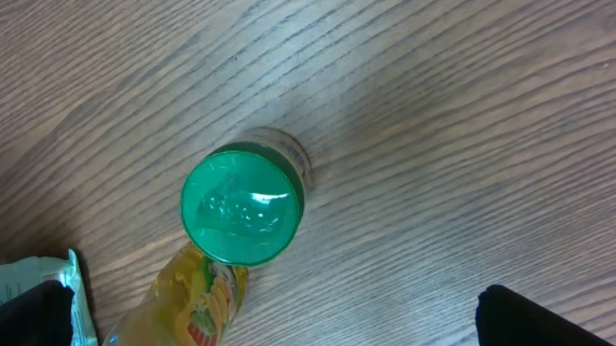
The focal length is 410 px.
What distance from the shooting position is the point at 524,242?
293 mm

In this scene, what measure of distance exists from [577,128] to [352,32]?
0.160 meters

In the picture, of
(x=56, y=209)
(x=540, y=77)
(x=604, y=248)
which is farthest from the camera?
(x=56, y=209)

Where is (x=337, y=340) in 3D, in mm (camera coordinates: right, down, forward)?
(22, 131, 323)

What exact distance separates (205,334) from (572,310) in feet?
0.847

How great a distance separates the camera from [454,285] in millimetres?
305

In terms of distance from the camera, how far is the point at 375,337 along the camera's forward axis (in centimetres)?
32.0

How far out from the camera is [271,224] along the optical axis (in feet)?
0.696

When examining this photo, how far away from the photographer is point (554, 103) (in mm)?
269

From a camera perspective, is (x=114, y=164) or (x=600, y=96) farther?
(x=114, y=164)

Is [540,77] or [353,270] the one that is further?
[353,270]

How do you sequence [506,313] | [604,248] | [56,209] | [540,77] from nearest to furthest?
[506,313] < [540,77] < [604,248] < [56,209]

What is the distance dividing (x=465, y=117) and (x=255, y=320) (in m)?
0.219

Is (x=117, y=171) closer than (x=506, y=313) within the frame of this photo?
No

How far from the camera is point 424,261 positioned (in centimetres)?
30.2

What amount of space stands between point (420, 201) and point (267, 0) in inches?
6.84

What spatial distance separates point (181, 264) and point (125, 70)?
0.144m

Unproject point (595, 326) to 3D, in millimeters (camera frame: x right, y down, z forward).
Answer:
(205, 110, 305)

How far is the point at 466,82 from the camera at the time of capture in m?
0.269

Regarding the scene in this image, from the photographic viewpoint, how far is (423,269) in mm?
303

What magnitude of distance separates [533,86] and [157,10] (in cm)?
25.6

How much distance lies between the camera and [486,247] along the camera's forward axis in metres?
0.296

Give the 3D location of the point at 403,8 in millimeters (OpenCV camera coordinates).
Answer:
(61, -107, 260)
